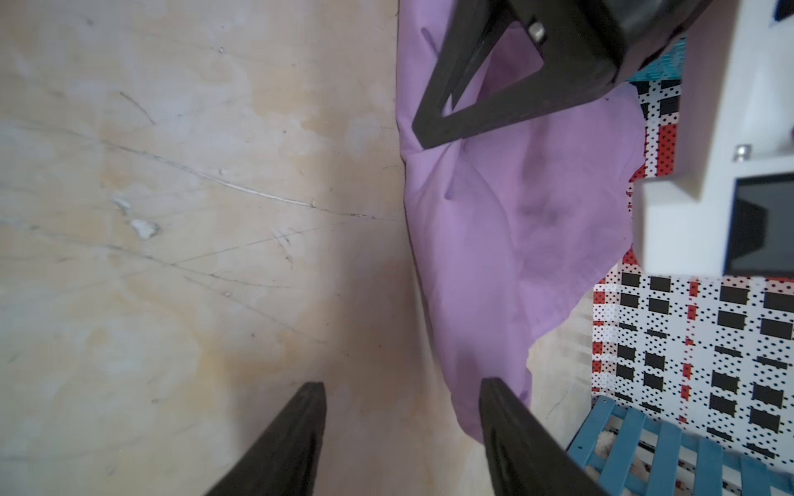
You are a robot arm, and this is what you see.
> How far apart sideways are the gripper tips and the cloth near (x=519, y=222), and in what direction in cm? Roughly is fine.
10 cm right.
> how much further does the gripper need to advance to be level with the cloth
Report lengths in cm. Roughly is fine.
That'd be 15 cm.
